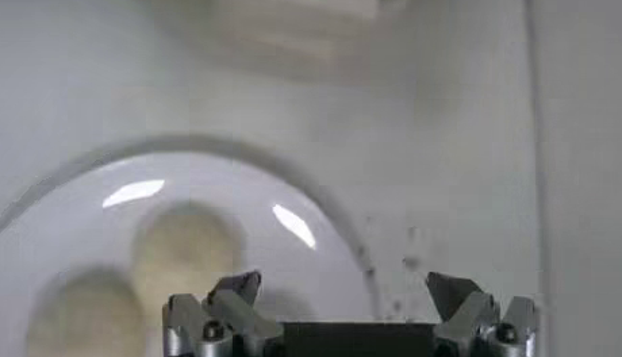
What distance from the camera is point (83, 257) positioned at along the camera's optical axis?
0.344 m

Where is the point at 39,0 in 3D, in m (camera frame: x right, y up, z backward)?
(-0.226, 0.148, -0.378)

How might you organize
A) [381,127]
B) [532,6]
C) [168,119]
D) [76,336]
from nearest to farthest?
[76,336] < [168,119] < [381,127] < [532,6]

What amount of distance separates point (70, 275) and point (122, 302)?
0.042 metres

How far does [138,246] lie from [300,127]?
0.555 ft

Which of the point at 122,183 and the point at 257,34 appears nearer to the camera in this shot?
the point at 122,183

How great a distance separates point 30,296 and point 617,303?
1.627 feet

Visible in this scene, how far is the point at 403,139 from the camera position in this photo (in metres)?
0.428

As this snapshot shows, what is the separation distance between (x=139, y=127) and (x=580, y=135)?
0.423 m

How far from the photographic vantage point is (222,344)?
146 mm

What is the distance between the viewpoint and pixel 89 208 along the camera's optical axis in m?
0.348

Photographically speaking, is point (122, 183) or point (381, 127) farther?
point (381, 127)

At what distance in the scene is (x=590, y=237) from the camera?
0.426 m

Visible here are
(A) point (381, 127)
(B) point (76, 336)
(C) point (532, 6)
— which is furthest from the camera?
(C) point (532, 6)

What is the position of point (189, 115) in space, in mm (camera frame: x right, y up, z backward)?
(-104, 54, -388)

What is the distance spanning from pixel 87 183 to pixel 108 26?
0.139 meters

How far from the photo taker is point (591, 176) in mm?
439

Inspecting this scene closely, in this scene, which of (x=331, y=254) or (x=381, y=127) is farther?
(x=381, y=127)

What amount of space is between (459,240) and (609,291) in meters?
0.152

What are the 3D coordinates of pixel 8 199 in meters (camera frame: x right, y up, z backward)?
(-0.231, -0.016, -0.346)

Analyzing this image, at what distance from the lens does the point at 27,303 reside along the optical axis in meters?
0.328

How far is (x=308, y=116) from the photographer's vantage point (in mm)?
412

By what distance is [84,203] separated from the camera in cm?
34.7
